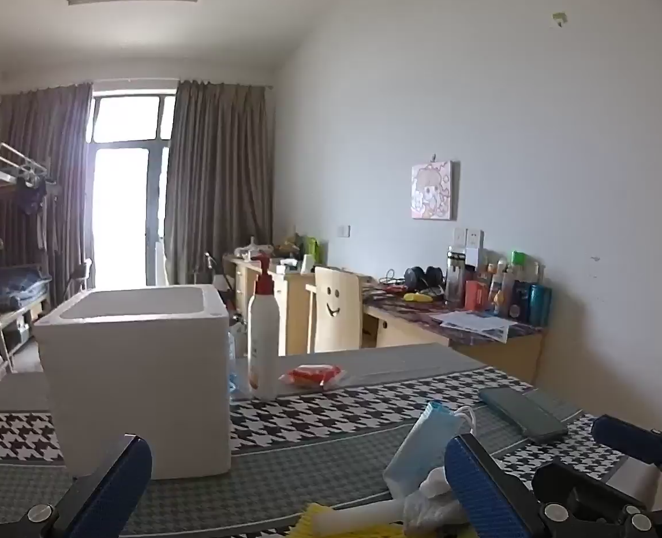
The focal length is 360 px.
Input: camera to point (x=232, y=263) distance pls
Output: 336.2 centimetres
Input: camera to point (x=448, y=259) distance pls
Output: 138.3 centimetres
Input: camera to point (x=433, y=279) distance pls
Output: 152.8 centimetres
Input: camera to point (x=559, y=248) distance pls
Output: 113.0 centimetres
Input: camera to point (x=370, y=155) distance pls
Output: 225.2 centimetres
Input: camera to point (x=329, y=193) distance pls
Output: 275.5 centimetres
